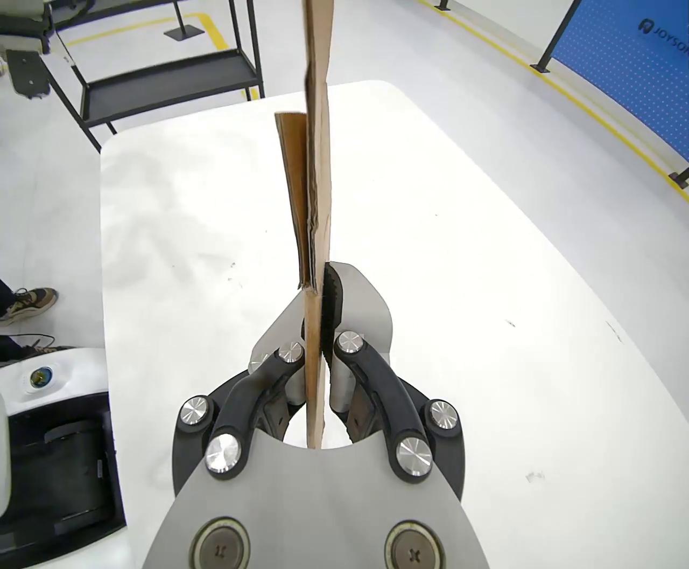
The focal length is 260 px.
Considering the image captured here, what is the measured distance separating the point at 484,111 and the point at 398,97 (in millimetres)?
1749

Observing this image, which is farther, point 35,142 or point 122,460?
point 35,142

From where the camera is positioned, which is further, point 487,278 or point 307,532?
point 487,278

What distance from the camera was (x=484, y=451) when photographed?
0.814 feet

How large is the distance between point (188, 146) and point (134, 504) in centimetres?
47.6

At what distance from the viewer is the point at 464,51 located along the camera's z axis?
6.891 ft

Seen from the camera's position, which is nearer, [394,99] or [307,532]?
[307,532]

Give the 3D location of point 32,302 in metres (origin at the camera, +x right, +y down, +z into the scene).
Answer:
(-1.088, 0.061, 0.945)

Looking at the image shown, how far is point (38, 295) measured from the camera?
96.2 centimetres

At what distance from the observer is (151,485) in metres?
0.23

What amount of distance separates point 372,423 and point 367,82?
2.225 ft

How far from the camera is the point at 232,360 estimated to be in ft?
0.93

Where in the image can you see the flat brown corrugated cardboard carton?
(317, 162)

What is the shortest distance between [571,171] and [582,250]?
628 millimetres

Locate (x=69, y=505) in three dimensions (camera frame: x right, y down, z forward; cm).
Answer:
(-51.2, 44.6, 49.4)

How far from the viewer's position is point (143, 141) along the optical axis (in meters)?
0.43

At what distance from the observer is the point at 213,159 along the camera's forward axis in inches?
16.50

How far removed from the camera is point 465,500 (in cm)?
23.0
